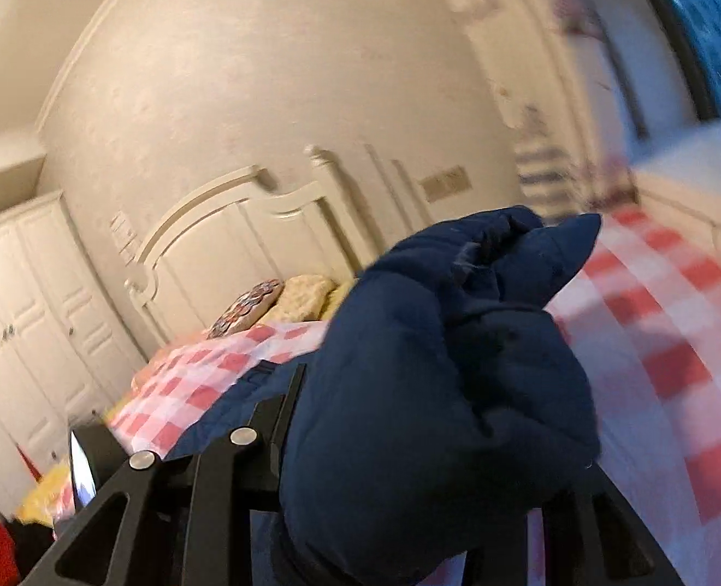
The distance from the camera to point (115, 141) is 1.40 metres.
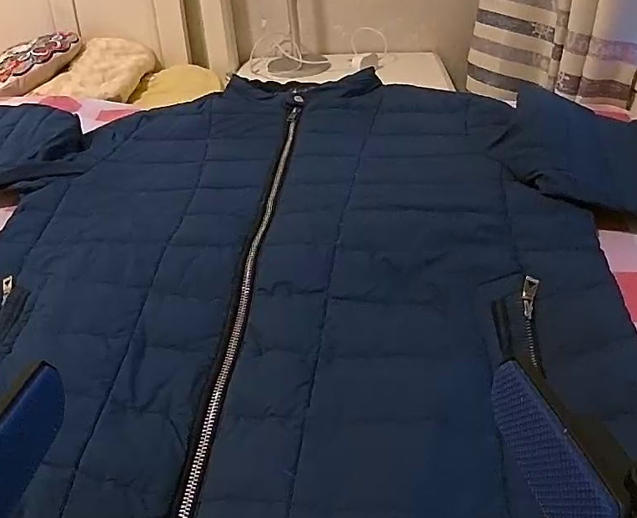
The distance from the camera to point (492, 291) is 0.33 metres.
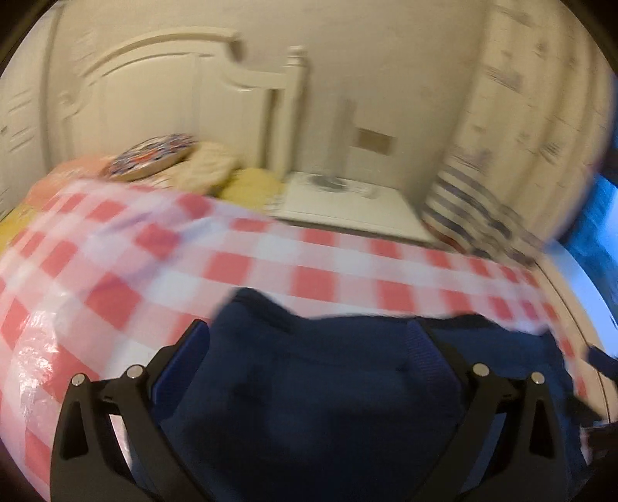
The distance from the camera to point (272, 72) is 0.73 metres.
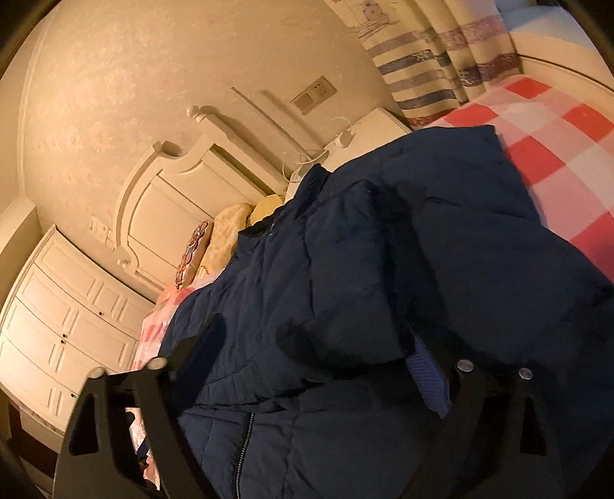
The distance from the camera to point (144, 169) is 0.96 metres.
